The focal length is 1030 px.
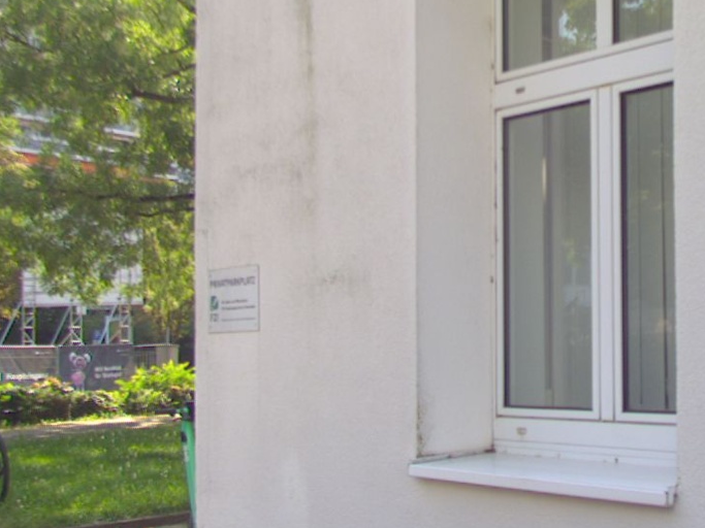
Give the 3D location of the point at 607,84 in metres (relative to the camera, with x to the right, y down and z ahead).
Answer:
(0.92, -0.63, 3.61)

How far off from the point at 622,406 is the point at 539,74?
1348mm

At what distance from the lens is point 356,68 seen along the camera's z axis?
13.6ft

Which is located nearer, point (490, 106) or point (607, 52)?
point (607, 52)

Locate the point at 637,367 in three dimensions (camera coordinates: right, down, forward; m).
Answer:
(1.02, 0.35, 3.53)

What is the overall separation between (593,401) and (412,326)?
0.72 metres

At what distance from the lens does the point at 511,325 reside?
397 cm

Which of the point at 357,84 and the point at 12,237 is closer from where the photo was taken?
the point at 357,84

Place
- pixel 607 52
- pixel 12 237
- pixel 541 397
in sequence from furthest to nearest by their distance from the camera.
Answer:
pixel 12 237, pixel 541 397, pixel 607 52

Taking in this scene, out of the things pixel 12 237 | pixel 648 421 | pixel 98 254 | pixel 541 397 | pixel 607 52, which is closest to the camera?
pixel 648 421

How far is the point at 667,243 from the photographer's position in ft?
12.6

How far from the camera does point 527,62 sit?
401 cm

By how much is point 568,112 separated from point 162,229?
66.0ft

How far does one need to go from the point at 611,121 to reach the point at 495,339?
95 centimetres

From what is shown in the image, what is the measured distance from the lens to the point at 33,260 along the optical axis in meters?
21.8

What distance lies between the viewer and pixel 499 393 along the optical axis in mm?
3945

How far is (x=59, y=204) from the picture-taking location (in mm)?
21690

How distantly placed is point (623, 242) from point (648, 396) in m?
0.54

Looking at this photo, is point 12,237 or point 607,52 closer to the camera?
point 607,52

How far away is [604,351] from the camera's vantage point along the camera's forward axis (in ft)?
13.8

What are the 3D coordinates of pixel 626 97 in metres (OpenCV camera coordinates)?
(1.13, -0.66, 4.13)

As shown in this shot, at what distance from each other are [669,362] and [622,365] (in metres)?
0.34

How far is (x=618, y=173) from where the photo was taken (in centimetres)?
420
